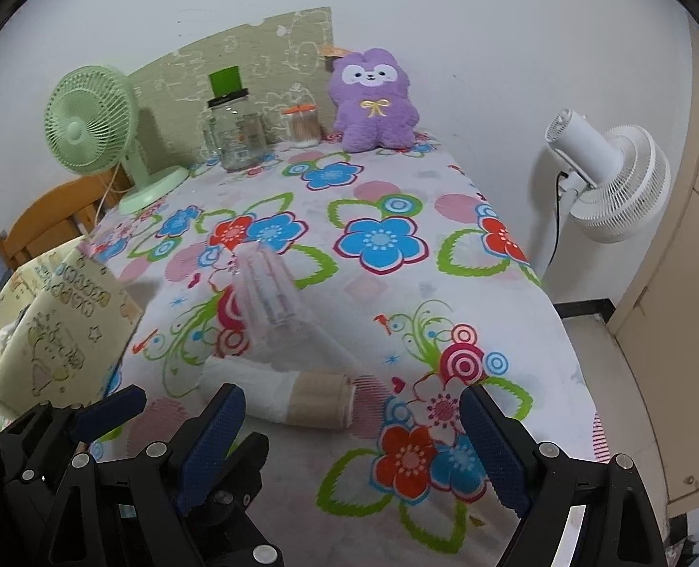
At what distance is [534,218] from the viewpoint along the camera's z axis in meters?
0.690

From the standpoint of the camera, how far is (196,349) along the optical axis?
19.7 centimetres

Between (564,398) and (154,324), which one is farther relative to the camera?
(154,324)

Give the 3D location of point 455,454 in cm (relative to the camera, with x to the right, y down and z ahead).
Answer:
(5.4, 8.6, 12.7)

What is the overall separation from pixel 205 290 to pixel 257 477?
0.188 metres

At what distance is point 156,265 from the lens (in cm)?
29.3

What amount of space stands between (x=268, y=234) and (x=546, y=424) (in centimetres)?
28.7

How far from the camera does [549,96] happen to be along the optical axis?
462 millimetres

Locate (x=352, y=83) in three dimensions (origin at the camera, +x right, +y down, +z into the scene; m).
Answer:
(0.005, -0.332, 0.413)

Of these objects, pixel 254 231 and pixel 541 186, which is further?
pixel 541 186

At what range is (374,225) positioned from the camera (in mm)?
283

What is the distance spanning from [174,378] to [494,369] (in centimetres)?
21.6

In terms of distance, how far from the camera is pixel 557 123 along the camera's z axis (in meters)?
0.417

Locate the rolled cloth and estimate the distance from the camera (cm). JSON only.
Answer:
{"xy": [277, 391], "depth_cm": 15.3}

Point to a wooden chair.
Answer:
(49, 222)

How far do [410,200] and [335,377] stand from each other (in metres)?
0.224

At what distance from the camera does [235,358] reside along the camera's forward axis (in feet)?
0.591

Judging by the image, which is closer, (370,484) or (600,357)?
(370,484)

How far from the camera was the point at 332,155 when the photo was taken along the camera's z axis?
0.451m
